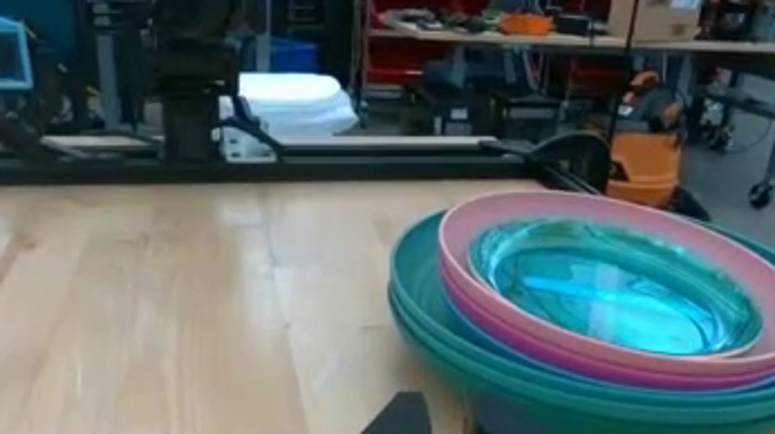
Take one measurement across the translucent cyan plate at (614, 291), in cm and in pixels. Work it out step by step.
Real size: about 15.7 cm
Edge pixels: (472, 242), (760, 328)
Size in the image = sqrt((760 - 472)^2 + (328 - 242)^2) = 301 px
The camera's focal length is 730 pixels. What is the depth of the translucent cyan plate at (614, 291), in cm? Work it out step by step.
Depth = focal length * real size / size in the image = 730 * 15.7 / 301 = 38.1 cm
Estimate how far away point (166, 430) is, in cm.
36.3
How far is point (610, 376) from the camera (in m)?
0.324
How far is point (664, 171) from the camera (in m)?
3.121
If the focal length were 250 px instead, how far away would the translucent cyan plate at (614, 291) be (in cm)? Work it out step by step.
Depth = focal length * real size / size in the image = 250 * 15.7 / 301 = 13.0 cm
